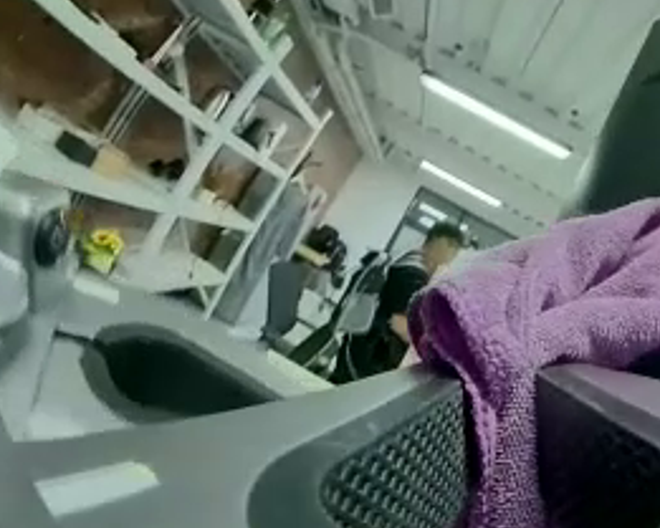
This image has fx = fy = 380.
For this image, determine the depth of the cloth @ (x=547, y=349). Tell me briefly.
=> Maybe 0.09 metres.
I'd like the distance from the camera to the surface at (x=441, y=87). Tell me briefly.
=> Depth: 2.36 metres.
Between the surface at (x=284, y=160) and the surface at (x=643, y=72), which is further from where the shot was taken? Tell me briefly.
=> I'd go with the surface at (x=284, y=160).
